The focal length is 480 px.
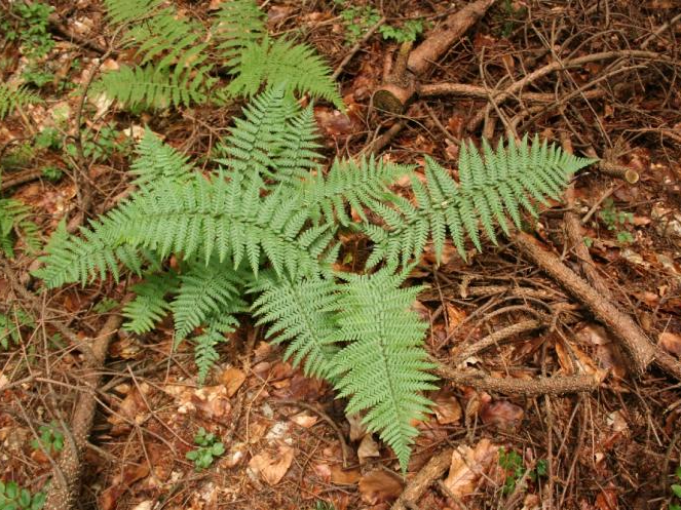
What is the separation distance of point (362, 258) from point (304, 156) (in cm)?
76

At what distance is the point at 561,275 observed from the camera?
273cm

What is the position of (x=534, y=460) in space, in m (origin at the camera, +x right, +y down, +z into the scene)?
(1.00, 1.05, 2.42)

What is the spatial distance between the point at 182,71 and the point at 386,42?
1689 mm

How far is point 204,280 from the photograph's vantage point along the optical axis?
2.80 m

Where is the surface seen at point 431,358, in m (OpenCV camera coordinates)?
(0.49, 0.56, 2.55)

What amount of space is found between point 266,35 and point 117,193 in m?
1.62

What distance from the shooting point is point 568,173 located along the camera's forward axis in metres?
2.77

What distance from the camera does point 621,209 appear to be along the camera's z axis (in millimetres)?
3070

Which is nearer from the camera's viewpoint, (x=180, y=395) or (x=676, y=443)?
(x=676, y=443)

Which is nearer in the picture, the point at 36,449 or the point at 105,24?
the point at 36,449

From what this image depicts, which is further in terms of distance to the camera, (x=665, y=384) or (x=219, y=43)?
(x=219, y=43)

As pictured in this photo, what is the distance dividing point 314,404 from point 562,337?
1.44m

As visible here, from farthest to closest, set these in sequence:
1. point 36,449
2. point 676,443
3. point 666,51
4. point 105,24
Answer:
point 105,24 → point 666,51 → point 36,449 → point 676,443

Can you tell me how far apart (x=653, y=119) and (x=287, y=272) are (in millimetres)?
2842

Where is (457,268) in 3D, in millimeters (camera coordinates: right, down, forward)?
(733, 83, 2959)

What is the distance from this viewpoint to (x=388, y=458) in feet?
8.24

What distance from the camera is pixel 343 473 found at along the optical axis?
8.40 feet

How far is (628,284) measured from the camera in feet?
9.21

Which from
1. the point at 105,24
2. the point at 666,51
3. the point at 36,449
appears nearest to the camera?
the point at 36,449

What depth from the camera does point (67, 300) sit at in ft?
10.9

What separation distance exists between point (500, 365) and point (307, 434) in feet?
3.81

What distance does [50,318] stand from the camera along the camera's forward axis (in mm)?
3067
